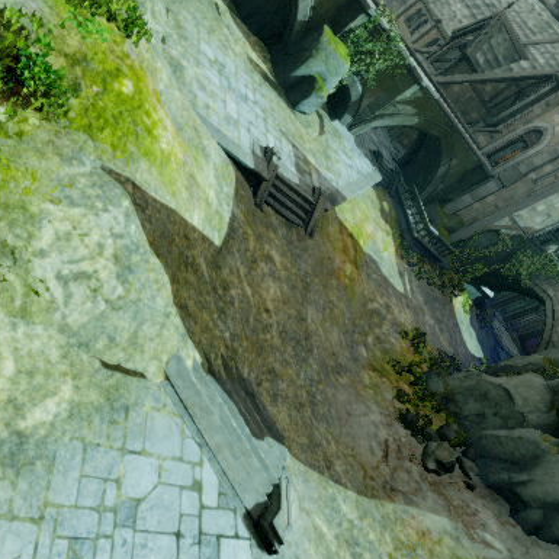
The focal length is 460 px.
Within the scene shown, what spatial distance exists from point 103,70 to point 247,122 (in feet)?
26.3

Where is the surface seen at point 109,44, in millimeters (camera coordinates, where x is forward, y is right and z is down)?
(10701, -4117, -5684)

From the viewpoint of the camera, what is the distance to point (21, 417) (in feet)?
22.0

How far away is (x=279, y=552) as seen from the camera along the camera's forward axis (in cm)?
966

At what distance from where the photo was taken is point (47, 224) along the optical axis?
25.7ft

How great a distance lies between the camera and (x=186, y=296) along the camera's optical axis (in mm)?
10840

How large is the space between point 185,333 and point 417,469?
10.3 metres

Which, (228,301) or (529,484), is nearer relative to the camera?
(228,301)

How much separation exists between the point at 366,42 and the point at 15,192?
20292 mm

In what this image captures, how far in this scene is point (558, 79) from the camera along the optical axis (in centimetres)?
3349

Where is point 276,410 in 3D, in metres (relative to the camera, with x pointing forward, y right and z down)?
(13.19, -0.13, 3.64)

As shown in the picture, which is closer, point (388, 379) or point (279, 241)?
point (279, 241)

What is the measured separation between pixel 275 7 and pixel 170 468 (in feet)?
70.2

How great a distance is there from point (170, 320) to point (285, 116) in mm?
14219

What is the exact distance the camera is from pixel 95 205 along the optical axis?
8.63m

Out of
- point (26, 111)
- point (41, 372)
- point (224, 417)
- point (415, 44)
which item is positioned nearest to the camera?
point (41, 372)

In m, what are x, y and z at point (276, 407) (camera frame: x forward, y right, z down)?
(13.25, -0.13, 3.57)

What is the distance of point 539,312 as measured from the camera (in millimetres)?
44301

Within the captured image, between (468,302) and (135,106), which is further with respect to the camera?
(468,302)

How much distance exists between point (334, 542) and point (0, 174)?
450 inches

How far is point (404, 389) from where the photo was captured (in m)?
19.3

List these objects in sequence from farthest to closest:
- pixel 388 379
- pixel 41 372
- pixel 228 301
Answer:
pixel 388 379 → pixel 228 301 → pixel 41 372

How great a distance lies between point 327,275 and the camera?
19365 mm
